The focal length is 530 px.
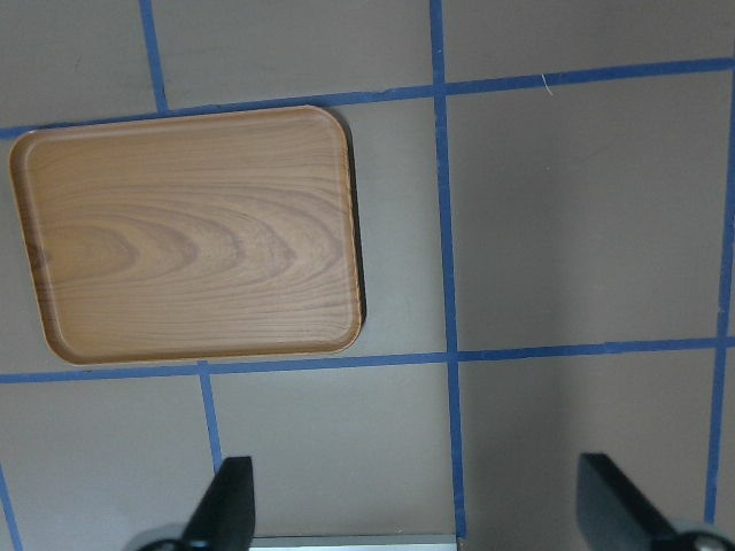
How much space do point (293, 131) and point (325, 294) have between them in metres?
0.15

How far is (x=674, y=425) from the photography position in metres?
0.50

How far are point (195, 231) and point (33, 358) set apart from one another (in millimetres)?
217

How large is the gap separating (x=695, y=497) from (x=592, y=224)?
0.29 m

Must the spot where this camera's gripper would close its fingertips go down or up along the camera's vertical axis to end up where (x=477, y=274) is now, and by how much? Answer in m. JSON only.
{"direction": "up", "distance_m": 0.060}

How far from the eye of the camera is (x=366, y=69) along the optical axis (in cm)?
44.5

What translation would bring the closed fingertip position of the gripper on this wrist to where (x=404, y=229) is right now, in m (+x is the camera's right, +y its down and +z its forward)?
(0.018, -0.101, 0.312)

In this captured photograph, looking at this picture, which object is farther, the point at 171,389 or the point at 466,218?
the point at 171,389

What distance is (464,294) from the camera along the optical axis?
0.48m

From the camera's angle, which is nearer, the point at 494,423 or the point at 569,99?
the point at 569,99

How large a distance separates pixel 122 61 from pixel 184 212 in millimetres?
137

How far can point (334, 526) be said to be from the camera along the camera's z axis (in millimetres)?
546

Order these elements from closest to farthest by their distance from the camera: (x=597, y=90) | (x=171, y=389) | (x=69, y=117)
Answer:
(x=597, y=90)
(x=69, y=117)
(x=171, y=389)

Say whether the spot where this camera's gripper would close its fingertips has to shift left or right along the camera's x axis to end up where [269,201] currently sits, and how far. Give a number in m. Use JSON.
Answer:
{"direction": "left", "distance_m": 0.102}

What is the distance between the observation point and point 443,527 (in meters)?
0.54

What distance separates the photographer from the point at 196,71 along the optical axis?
0.45 metres

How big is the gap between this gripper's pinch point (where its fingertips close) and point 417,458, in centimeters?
38.3

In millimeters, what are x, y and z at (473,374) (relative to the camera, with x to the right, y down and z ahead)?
(97, 91, 499)

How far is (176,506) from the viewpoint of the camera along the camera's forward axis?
55.4 cm

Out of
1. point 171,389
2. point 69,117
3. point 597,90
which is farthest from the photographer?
point 171,389

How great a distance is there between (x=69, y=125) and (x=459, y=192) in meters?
0.35

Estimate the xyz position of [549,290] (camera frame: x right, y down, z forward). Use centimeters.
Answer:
(16.0, 1.2, 47.7)

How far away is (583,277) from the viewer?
471 millimetres

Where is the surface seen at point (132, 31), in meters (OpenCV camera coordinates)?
(-0.202, -0.209, 0.451)

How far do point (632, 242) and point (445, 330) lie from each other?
179 mm

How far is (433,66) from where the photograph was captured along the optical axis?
44.1 centimetres

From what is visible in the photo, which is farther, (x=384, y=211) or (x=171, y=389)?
(x=171, y=389)
